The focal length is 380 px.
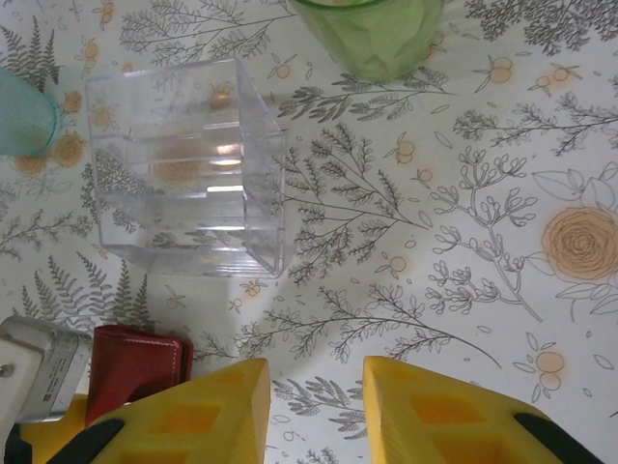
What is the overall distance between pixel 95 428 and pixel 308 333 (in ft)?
0.598

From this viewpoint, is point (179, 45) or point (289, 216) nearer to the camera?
point (289, 216)

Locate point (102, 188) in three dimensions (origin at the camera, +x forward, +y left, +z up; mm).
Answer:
(292, 163, 33)

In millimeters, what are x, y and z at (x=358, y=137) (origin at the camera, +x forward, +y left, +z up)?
(236, -29, 59)

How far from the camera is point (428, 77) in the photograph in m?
0.226

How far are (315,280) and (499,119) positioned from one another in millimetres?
144

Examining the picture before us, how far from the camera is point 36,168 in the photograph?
0.315m

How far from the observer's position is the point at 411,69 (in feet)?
0.741

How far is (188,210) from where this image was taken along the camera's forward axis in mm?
268

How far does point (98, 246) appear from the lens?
0.291 metres

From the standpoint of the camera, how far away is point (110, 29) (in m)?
0.300

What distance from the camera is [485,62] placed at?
21.7cm

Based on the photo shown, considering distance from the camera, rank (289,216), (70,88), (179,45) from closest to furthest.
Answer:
1. (289,216)
2. (179,45)
3. (70,88)

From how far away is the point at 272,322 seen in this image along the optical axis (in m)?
0.245

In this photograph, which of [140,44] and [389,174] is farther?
[140,44]

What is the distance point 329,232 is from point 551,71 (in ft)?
0.507

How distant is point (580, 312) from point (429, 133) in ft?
0.416

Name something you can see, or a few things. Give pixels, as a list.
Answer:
- clear plastic box (183, 164)
